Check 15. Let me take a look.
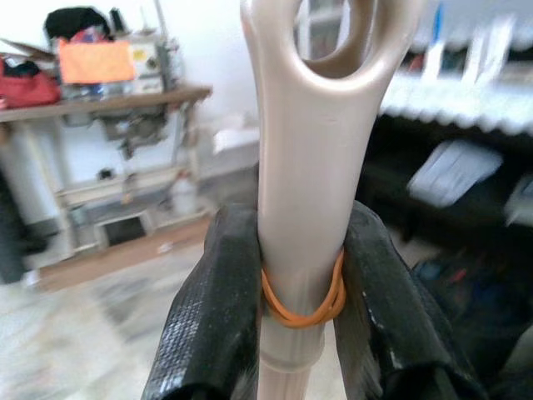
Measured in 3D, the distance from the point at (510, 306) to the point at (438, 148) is 0.482 m.
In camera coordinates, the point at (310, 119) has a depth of 0.061 m.
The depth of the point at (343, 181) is 0.067 m.
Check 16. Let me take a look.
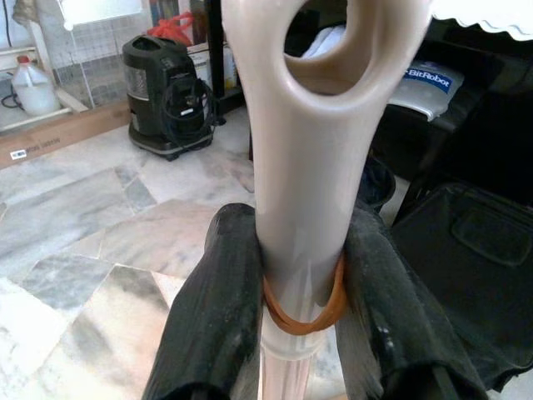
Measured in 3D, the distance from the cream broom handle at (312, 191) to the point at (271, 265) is 0.021 m.
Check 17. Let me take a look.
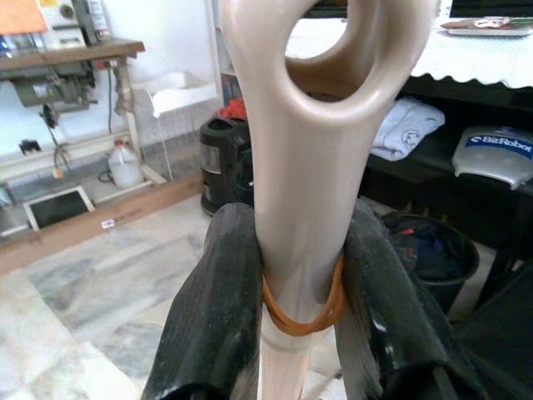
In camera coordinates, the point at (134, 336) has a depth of 1.009 m.
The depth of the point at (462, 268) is 0.855 m.
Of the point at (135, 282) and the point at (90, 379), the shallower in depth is the point at (90, 379).
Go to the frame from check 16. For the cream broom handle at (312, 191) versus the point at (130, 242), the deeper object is the point at (130, 242).
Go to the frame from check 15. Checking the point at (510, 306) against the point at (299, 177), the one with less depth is the point at (299, 177).
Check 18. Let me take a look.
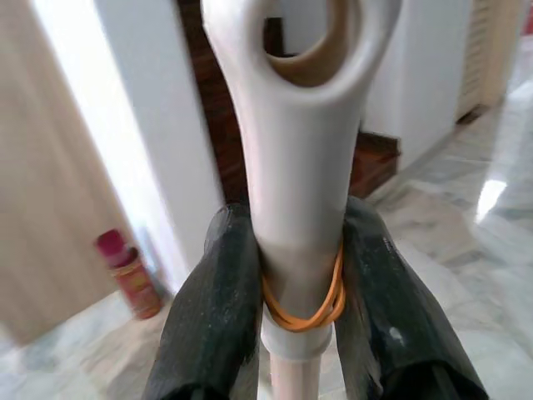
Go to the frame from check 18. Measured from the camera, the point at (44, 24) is 0.832 m away.
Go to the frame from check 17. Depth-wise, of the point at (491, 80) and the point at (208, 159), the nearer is the point at (491, 80).
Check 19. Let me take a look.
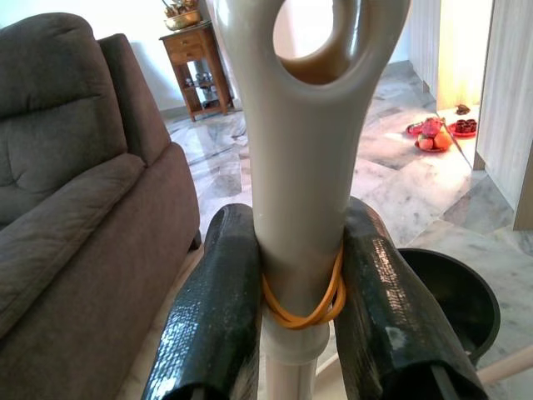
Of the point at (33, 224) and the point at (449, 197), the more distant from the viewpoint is the point at (449, 197).
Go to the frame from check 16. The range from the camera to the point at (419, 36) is 0.078 m.
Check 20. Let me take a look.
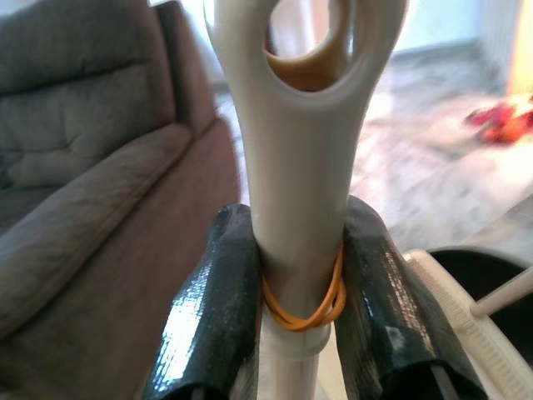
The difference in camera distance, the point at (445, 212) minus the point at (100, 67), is 0.273 m.
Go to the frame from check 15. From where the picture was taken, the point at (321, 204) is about 0.067 m away.
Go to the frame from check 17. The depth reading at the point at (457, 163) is 0.849 m.
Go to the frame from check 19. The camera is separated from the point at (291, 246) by 0.071 m.
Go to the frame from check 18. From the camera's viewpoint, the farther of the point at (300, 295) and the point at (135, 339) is the point at (135, 339).
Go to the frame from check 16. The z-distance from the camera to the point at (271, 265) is 0.075 m.
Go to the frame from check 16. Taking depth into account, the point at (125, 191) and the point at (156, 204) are 0.138 m apart.
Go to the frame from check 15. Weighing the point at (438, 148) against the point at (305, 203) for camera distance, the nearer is the point at (305, 203).
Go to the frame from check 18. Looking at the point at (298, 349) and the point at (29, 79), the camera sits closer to the point at (298, 349).
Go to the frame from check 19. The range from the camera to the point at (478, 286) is 0.673 m.
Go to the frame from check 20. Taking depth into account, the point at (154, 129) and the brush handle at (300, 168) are 0.947 m apart.
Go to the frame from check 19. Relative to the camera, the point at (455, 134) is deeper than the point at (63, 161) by 0.681 m.
